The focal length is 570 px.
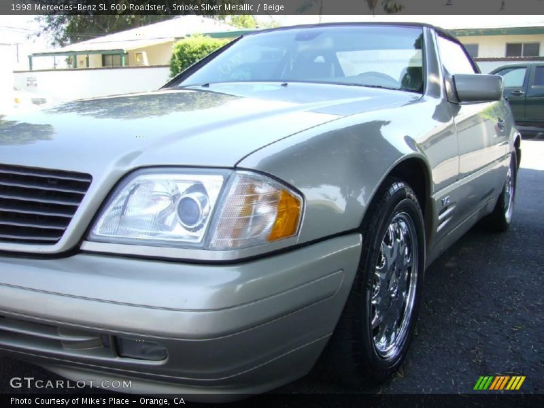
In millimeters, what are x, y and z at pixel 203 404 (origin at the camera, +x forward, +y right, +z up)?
(2088, -249, -729)

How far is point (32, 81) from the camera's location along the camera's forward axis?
82.0 feet

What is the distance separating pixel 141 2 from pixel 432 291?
39439 mm

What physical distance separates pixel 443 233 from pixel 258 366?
5.16 feet

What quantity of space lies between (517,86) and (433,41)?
458 inches

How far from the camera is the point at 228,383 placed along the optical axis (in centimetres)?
158

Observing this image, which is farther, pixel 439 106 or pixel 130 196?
pixel 439 106

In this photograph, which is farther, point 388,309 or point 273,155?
point 388,309

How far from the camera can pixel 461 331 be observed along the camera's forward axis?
8.84ft

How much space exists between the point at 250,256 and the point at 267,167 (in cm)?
26

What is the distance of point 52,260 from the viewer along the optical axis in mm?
1600

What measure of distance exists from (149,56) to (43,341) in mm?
32085

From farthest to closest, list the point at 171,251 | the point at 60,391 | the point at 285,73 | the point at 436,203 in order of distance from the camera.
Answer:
the point at 285,73, the point at 436,203, the point at 60,391, the point at 171,251

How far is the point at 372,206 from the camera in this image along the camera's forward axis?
6.60 ft

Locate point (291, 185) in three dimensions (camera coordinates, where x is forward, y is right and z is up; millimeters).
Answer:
(1672, 56, 53)

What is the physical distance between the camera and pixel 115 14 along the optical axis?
43625mm

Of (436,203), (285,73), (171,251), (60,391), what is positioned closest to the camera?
(171,251)

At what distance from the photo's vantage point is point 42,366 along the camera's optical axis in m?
1.74

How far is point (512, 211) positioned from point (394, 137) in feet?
9.63

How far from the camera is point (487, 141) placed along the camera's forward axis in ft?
11.1

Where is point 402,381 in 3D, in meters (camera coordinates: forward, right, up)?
(2.27, 0.51, -0.70)

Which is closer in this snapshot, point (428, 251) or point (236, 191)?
point (236, 191)

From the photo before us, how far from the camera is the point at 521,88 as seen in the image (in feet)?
44.0
